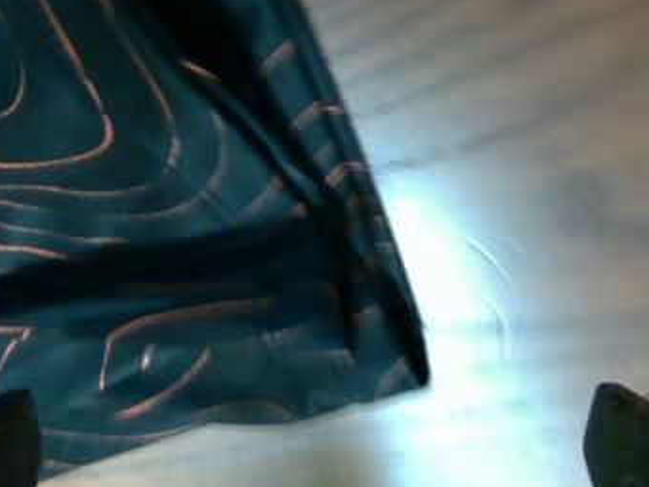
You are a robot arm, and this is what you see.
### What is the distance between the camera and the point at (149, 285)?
16.4 cm

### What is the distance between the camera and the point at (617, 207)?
15.6 cm

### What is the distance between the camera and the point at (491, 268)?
16.7 cm

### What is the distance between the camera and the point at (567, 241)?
16.2 cm

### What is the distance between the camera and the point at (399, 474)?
21.8 cm

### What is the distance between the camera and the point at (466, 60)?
13.5 cm

